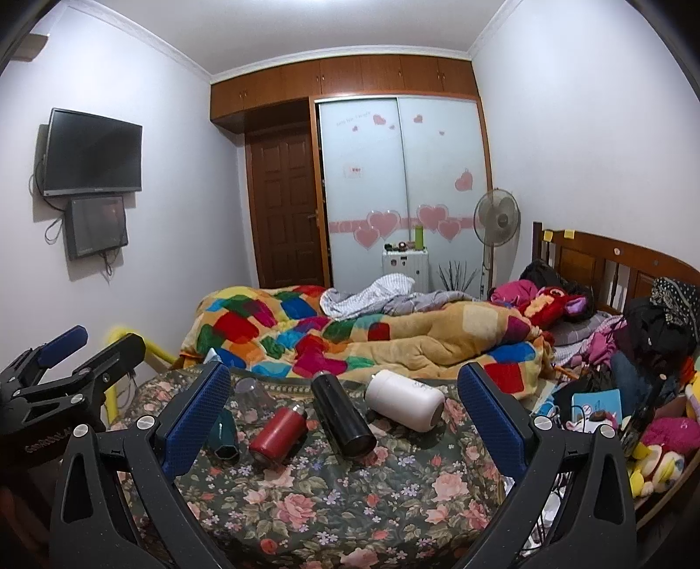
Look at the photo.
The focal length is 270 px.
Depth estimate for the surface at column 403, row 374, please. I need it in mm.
Maybe 753 mm.
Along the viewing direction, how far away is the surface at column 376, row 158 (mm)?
The camera is 2088 mm from the surface at column 376, row 158.
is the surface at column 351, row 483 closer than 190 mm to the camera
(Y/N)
N.
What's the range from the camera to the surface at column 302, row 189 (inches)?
109.9 in, roughly.
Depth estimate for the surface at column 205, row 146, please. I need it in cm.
I'd estimate 201.8 cm.
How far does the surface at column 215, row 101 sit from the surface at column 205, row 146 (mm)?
Around 517 mm.
